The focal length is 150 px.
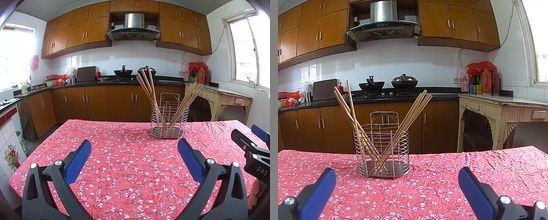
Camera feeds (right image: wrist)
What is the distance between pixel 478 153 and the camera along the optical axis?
1.738 feet

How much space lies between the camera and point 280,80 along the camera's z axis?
6.160ft

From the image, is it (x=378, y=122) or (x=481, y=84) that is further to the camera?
(x=481, y=84)

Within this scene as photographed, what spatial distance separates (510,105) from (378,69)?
1728 mm

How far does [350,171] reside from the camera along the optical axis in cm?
39.2

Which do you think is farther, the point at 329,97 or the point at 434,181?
the point at 329,97

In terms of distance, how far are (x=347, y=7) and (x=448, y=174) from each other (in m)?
2.127

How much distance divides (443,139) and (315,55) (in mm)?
2095

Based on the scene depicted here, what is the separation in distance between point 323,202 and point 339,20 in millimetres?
2094

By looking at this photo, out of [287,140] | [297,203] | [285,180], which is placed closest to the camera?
[297,203]

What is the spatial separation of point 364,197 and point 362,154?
0.401 ft

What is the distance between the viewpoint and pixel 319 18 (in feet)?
4.816

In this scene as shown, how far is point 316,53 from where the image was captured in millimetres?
1686

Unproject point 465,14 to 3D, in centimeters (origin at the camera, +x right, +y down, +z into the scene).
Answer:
(73.6, -129.5, 161.1)

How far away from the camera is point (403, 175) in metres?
0.381

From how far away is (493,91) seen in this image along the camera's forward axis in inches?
70.21

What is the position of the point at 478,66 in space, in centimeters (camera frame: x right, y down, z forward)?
(93.6, -62.6, 190.9)

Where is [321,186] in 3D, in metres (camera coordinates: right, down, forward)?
(-0.060, 0.049, 0.075)

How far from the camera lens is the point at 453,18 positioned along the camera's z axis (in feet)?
5.287

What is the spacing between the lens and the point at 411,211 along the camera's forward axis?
248 millimetres

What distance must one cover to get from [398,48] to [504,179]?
2.023 meters

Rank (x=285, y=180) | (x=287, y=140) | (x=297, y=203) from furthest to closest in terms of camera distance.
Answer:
(x=287, y=140) → (x=285, y=180) → (x=297, y=203)

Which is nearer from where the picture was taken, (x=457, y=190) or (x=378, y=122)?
(x=457, y=190)
